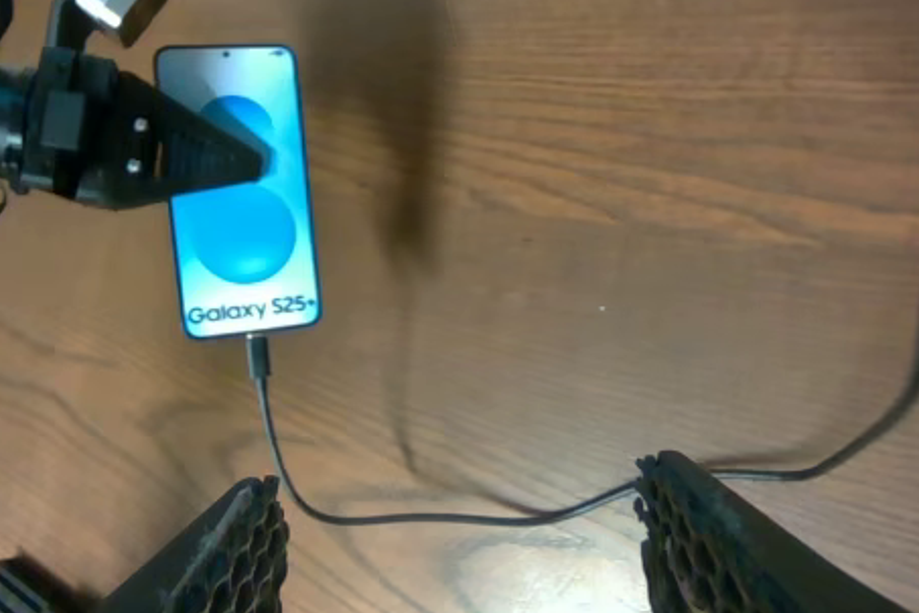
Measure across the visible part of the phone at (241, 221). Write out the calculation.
Actual size ≈ 15.3 cm
Edge pixels: (223, 47), (253, 332)
Apparent size = √((253 − 223)² + (332 − 47)²) = 287 px
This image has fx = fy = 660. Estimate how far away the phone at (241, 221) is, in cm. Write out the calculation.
Depth = focal length × actual size ÷ apparent size = 660 × 15.3 ÷ 287 = 35.2 cm
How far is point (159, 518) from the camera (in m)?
0.536
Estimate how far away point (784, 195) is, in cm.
34.2
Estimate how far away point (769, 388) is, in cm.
32.9
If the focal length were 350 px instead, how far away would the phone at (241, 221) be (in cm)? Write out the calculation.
Depth = focal length × actual size ÷ apparent size = 350 × 15.3 ÷ 287 = 18.7 cm
